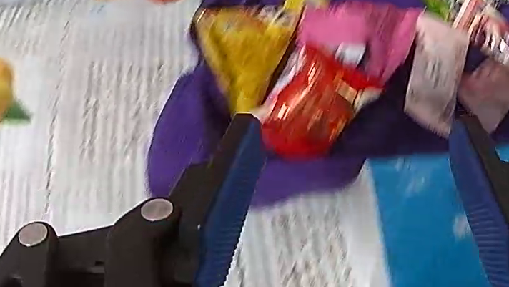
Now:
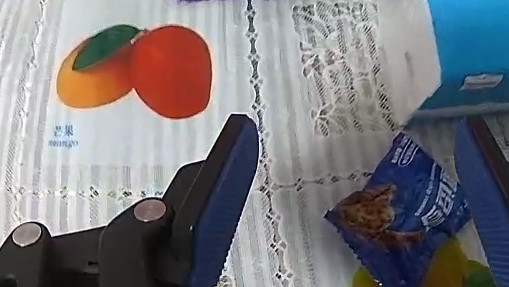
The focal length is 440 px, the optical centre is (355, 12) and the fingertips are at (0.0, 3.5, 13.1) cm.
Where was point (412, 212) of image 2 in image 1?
out of view
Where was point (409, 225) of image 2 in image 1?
out of view
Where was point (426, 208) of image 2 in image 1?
out of view
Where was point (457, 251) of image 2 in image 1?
out of view
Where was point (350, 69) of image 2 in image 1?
[324, 275]
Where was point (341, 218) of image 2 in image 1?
out of view
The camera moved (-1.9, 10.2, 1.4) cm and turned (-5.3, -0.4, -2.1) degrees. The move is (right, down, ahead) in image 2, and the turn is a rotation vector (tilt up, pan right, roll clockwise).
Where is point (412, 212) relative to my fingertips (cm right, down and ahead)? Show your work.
Match in image 1: out of view, so can't triangulate
Estimated depth ≈ 17.0 cm
Right of the camera ≈ 2.4 cm
Down from the camera ≈ 8.4 cm
From the fingertips = (right, down, depth) − fingertips = (2.4, 8.4, 17.0) − (0.0, 3.5, 13.1) = (2.4, 4.9, 3.9) cm
Would the fingertips close on that exact spot? no
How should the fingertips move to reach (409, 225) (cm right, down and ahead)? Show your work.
Match in image 1: out of view, so can't triangulate
Estimated depth ≈ 16.7 cm
Right of the camera ≈ 2.2 cm
Down from the camera ≈ 8.9 cm
From the fingertips = (right, down, depth) − fingertips = (2.2, 8.9, 16.7) − (0.0, 3.5, 13.1) = (2.2, 5.4, 3.6) cm
Would the fingertips close on that exact spot? no
